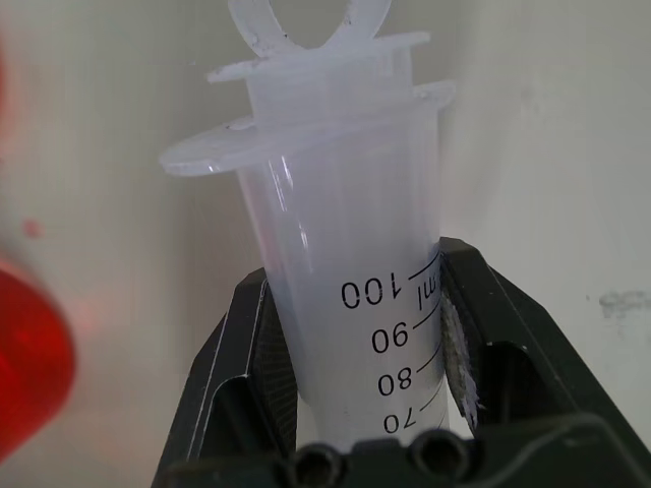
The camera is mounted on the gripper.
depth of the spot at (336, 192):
0.067m.
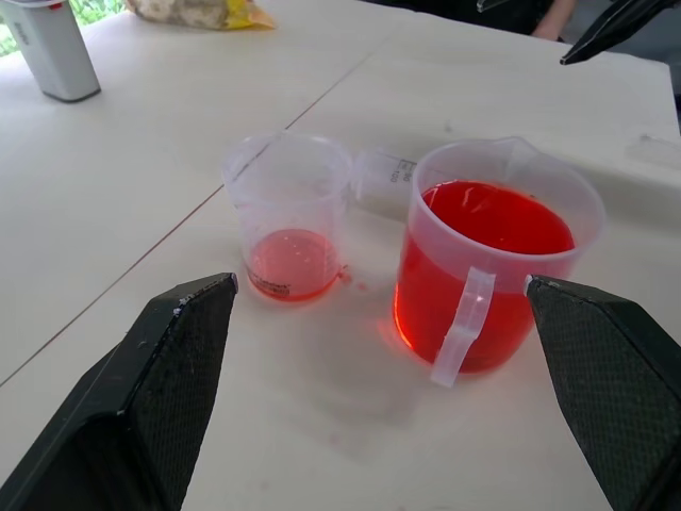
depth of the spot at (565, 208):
0.211m.
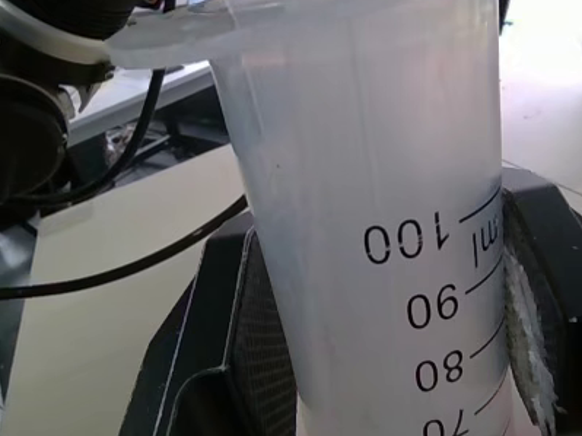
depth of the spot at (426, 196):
0.068m.
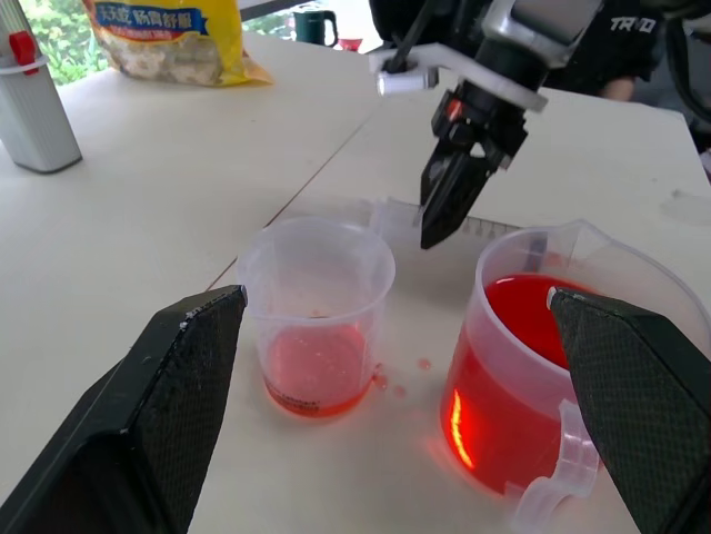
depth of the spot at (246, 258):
0.214m.
